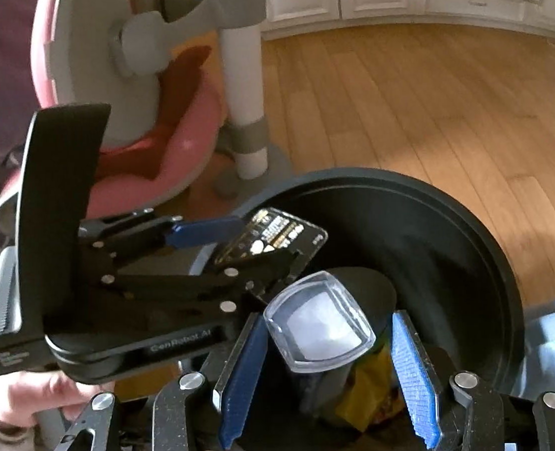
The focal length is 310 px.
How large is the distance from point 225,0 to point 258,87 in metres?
0.19

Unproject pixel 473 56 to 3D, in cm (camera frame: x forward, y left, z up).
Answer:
(112.0, -91.0, 85.7)

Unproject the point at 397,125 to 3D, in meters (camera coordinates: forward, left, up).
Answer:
(0.921, -0.382, 0.333)

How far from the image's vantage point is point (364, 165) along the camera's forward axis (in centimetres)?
85.5

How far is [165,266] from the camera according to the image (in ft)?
1.99

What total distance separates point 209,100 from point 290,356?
1.764ft

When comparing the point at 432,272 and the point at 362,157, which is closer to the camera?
the point at 432,272

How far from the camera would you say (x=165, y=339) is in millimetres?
102

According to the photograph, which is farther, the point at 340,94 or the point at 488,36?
the point at 488,36

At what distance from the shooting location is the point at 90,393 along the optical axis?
100 millimetres

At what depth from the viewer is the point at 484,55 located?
1.11 meters

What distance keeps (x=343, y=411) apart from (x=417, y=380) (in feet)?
1.06

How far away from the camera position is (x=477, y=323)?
0.729ft

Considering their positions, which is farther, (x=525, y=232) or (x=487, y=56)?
(x=487, y=56)

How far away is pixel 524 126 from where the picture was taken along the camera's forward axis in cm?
82.5

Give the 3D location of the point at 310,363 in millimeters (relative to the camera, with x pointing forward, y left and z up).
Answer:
(111, -12, -53)

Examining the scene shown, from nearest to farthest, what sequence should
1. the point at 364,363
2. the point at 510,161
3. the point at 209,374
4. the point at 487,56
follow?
the point at 209,374 < the point at 364,363 < the point at 510,161 < the point at 487,56

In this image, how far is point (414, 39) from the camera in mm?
1262

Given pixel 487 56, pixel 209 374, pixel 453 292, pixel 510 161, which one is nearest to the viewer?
pixel 209 374

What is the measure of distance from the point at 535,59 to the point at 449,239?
1768 millimetres

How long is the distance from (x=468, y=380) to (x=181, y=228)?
0.17 m

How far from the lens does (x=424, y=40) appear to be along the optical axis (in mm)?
1247

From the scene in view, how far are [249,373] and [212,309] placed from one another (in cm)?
3.6
